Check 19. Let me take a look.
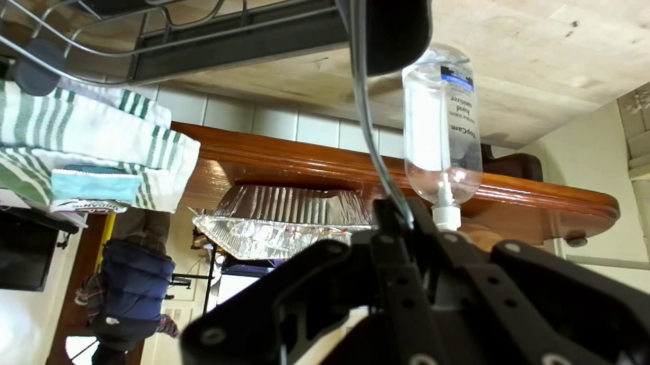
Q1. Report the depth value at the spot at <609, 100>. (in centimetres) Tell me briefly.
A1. Its depth is about 57.2 centimeters.

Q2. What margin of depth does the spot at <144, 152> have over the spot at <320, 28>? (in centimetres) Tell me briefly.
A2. 11.3 centimeters, approximately.

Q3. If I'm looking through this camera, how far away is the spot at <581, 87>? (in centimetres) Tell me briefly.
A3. Estimated at 54.5 centimeters.

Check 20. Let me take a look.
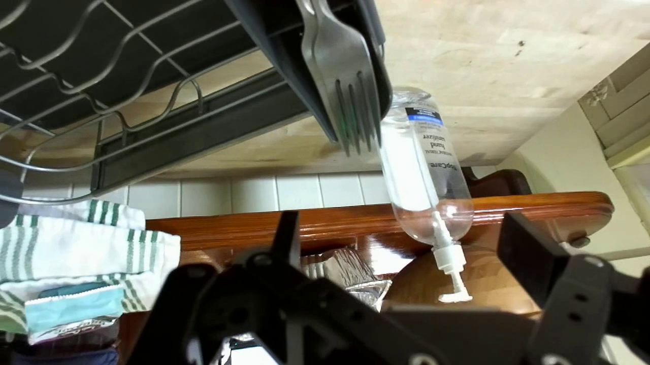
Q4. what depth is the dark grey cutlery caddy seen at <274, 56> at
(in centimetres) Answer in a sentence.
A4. The camera is 19.6 centimeters from the dark grey cutlery caddy seen at <274, 56>.

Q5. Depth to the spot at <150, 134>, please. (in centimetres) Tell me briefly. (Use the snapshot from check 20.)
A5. Around 35.1 centimeters.

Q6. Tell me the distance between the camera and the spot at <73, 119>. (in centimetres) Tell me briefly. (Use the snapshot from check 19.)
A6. Maybe 40.7 centimeters.

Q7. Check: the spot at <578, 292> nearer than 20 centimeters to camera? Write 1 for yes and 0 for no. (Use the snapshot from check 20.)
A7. 1

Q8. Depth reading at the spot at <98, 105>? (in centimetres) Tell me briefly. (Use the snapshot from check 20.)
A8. Depth: 34.9 centimeters.

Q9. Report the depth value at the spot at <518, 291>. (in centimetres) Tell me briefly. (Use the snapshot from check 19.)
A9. It's 9.3 centimeters away.

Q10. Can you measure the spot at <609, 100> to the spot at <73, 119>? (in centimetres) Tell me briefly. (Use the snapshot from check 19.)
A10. Best guess: 73.1 centimeters.

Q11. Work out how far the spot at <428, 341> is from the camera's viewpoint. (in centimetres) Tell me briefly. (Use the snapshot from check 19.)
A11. The spot at <428, 341> sits about 7.4 centimeters away.

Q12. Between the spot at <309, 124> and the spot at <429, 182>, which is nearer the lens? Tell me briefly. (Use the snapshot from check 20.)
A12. Closer: the spot at <429, 182>

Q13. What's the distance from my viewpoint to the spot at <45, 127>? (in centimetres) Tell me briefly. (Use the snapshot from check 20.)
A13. 36.9 centimeters, roughly.

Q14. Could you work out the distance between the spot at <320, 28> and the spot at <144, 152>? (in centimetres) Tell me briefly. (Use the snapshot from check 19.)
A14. That's roughly 25.6 centimeters.

